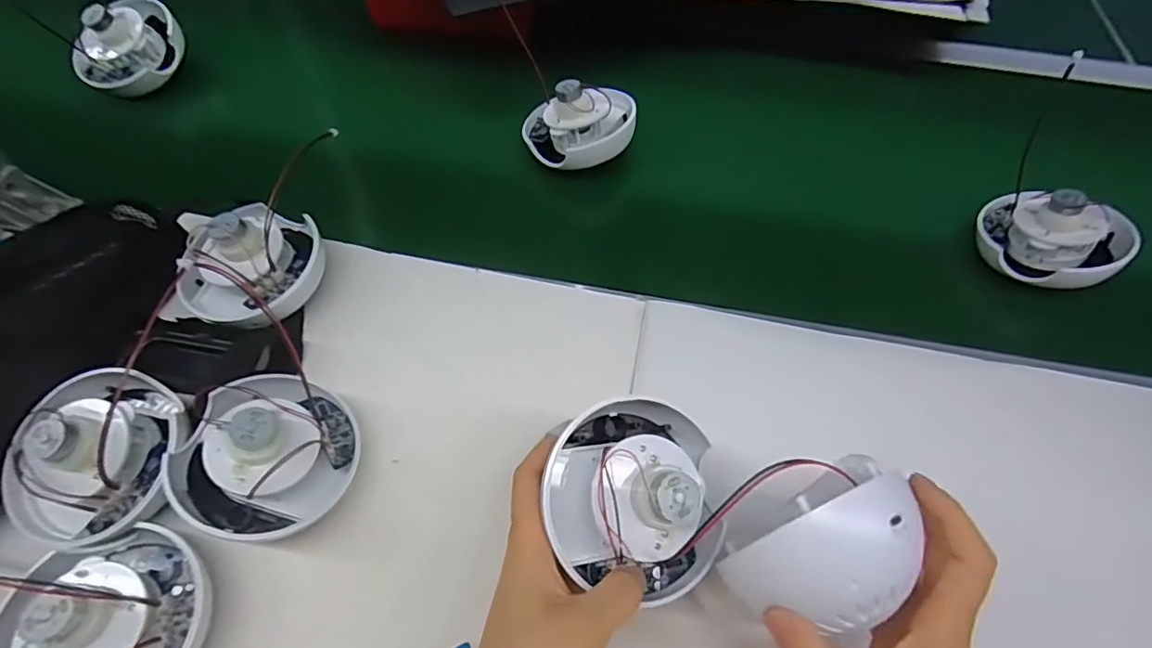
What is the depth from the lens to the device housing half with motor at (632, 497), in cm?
30.6
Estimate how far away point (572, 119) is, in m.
0.495
